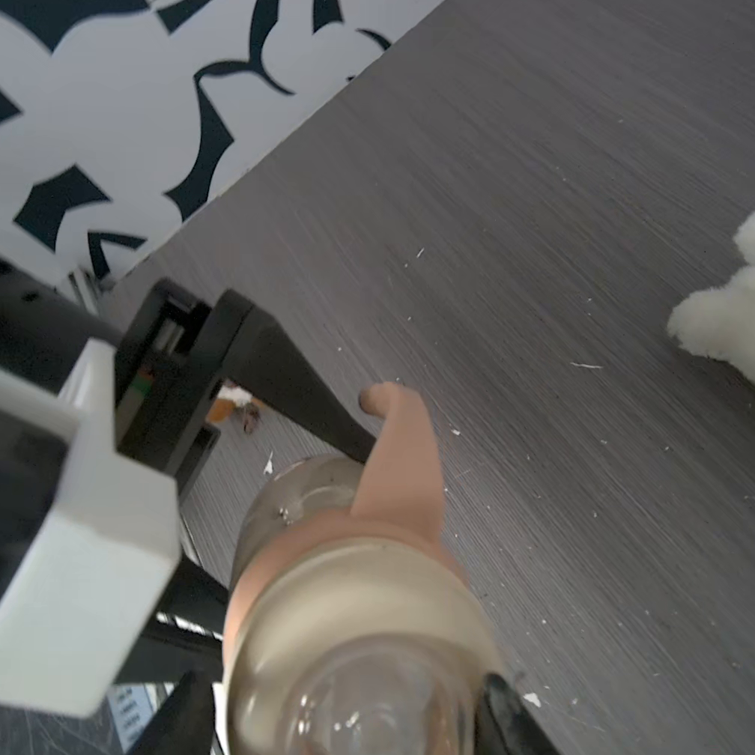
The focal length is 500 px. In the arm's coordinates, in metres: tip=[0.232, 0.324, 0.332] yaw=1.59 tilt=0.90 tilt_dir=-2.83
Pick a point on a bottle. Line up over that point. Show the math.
Bottle: at (361, 653)
Going straight down, the gripper lands at: (360, 696)
Gap right in the picture ~ 0.003 m
Gap up in the picture ~ 0.007 m
Picture right, in the arm's axes = (cos(yaw), sin(yaw)) = (cos(1.59), sin(1.59)) = (-0.019, 1.000)
Picture up, in the arm's axes = (-sin(yaw), cos(yaw)) = (-1.000, -0.019)
Move = gap right * picture right + gap up * picture up = 0.003 * (-0.019, 1.000) + 0.007 * (-1.000, -0.019) = (-0.007, 0.003) m
Target = tip + move = (0.232, 0.324) + (-0.007, 0.003) = (0.225, 0.327) m
Length of the move = sqrt((-0.007)**2 + 0.003**2) = 0.008 m
Already lined up (within 0.02 m)? 0.008 < 0.02, so yes
